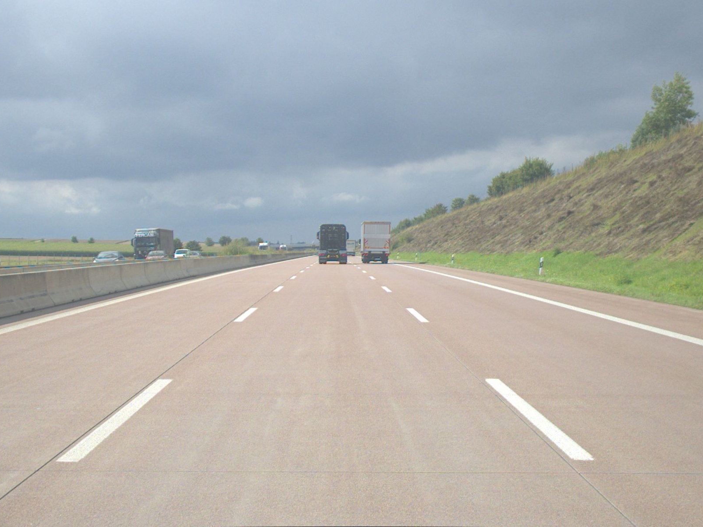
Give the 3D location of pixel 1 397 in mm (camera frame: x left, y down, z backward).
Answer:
(3363, 1280, -14467)

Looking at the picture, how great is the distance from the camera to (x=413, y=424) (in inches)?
493

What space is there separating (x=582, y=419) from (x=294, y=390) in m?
3.34

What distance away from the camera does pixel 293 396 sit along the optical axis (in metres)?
14.6

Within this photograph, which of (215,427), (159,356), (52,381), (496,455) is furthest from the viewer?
(159,356)

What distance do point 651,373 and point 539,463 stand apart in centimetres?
762

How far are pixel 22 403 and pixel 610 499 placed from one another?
6875 millimetres

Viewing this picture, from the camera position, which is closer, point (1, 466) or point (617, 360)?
point (1, 466)

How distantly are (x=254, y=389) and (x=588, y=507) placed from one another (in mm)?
6983

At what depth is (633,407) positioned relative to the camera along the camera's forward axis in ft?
45.8

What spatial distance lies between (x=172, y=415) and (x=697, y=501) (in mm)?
5470

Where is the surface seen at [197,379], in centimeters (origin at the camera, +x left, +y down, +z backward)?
(168, 126, -1643)

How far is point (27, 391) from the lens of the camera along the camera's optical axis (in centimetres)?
1506

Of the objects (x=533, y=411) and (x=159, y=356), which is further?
(x=159, y=356)

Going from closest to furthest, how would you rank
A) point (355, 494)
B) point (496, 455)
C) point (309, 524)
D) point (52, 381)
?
point (309, 524) → point (355, 494) → point (496, 455) → point (52, 381)

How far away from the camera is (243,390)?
15218 mm

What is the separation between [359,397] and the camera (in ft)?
47.9

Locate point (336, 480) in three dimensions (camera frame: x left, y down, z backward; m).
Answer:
(0.09, 1.39, -9.68)

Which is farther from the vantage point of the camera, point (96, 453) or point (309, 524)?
point (96, 453)

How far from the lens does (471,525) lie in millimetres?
8096

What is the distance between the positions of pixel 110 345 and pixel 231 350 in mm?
1971

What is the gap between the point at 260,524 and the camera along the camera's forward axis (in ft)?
26.7

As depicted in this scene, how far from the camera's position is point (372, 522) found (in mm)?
8188
